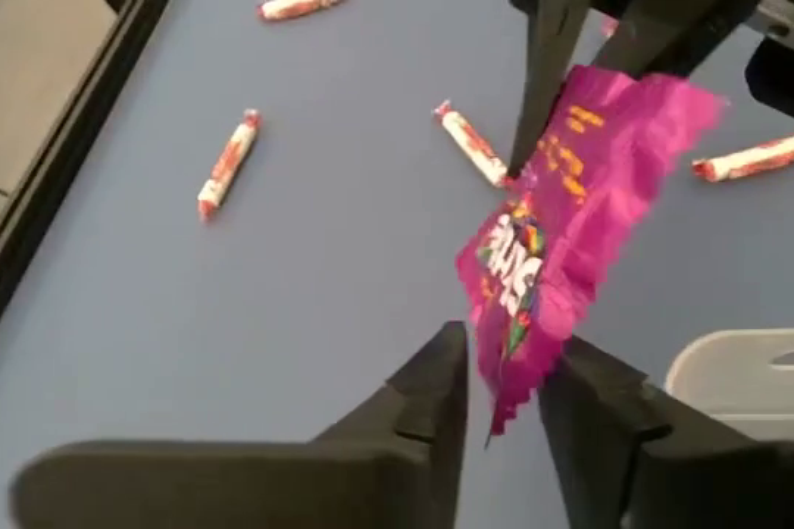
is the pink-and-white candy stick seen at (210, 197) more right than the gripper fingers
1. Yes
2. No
2.

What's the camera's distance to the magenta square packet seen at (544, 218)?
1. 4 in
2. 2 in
1.

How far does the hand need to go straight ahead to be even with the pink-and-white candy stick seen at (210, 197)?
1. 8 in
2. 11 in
1.

